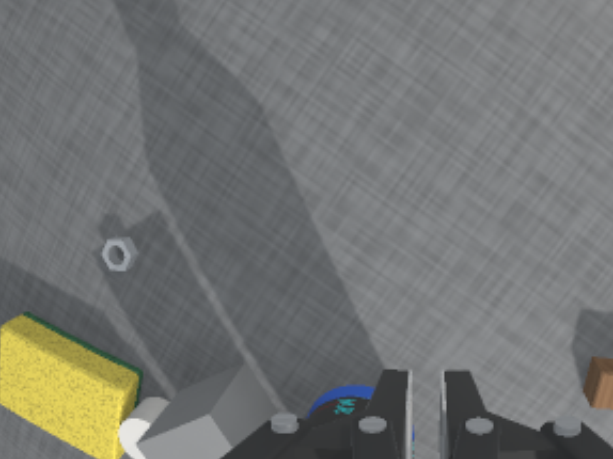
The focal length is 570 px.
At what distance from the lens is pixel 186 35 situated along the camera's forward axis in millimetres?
319

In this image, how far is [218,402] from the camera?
0.302m

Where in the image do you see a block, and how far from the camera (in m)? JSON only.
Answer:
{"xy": [609, 383], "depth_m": 0.283}

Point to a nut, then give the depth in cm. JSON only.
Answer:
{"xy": [127, 250], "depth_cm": 34.3}

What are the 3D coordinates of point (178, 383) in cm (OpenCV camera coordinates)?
(-8.9, 10.1, 36.7)

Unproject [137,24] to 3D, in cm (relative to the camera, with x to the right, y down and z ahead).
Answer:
(-10.7, -12.2, 32.4)

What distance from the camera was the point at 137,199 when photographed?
13.62 inches

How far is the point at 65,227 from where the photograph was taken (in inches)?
14.26

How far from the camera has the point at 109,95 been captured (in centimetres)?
33.7

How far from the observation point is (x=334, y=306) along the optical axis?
33.3cm

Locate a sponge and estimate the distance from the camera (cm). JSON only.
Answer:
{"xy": [67, 385], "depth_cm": 35.0}

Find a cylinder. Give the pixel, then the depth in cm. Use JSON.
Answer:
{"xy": [139, 423], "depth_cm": 34.5}

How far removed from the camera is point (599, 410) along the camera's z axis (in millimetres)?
312

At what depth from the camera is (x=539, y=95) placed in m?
0.284
